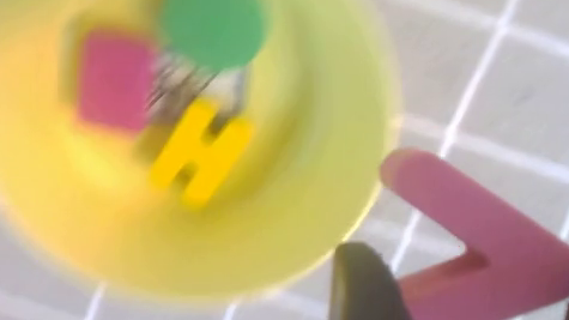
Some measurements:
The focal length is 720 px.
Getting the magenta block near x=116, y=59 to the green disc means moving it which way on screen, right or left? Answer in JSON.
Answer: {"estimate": "right"}
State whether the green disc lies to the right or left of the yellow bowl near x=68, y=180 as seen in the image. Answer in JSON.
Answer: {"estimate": "right"}
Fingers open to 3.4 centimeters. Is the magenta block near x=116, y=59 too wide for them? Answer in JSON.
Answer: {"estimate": false}
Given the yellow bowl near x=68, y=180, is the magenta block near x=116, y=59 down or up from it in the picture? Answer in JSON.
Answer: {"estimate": "up"}
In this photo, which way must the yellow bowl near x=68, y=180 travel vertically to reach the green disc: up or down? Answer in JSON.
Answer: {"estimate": "up"}
